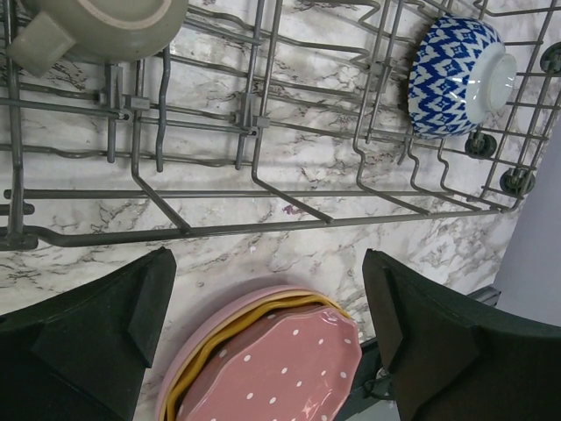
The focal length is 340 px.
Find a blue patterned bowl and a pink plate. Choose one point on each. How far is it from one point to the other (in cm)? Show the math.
Blue patterned bowl: at (462, 76), depth ≈ 29.1 cm
Pink plate: at (287, 368), depth ≈ 30.6 cm
Gap across the image ≈ 29.6 cm
Depth gap = 30.6 − 29.1 = 1.5 cm
Straight-line distance = √(gap across the image² + depth gap²) = √(29.6² + 1.5²) = 29.6 cm
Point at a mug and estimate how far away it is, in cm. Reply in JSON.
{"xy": [94, 31], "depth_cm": 12.9}
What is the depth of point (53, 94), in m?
0.18
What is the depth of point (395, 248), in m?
0.44
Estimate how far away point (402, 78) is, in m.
0.31
